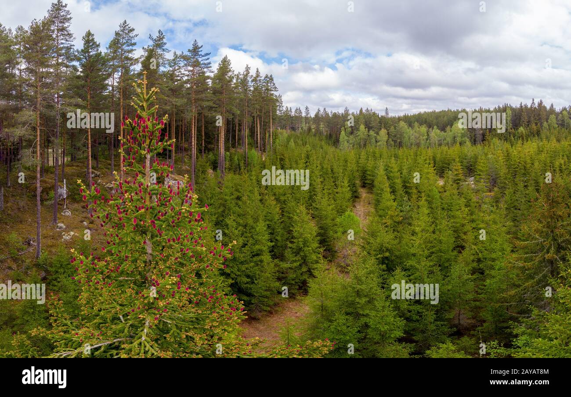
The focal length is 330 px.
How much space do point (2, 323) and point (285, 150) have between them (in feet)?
146

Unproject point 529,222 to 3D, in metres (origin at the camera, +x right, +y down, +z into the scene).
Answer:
(17.24, 1.67, 22.97)

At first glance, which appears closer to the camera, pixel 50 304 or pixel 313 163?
pixel 50 304

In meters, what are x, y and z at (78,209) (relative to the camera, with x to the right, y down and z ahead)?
(-22.70, 1.16, 35.69)

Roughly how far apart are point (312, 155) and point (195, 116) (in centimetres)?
2292

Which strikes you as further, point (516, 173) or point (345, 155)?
point (345, 155)

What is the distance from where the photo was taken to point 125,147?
1005cm

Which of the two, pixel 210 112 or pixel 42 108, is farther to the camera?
pixel 210 112

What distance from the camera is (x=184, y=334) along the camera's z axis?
879 cm

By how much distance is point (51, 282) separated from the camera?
77.8ft

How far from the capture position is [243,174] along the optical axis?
4425 cm

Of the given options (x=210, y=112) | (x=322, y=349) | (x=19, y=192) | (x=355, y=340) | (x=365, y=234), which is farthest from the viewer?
(x=210, y=112)

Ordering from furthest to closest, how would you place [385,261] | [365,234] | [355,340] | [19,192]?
1. [19,192]
2. [365,234]
3. [385,261]
4. [355,340]

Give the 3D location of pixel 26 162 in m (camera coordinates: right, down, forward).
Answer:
(-21.36, -3.01, 26.86)

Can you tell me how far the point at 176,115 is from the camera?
5631 centimetres

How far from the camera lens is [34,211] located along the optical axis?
34.2 meters

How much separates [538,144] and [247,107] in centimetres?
7147

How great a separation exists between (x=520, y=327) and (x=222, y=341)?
1754cm

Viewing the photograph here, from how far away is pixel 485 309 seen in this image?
2402 centimetres

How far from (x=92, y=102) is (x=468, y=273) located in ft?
140

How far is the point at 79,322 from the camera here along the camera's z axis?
33.4 ft

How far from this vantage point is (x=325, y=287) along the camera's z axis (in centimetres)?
1980

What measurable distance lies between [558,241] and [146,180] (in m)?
22.0
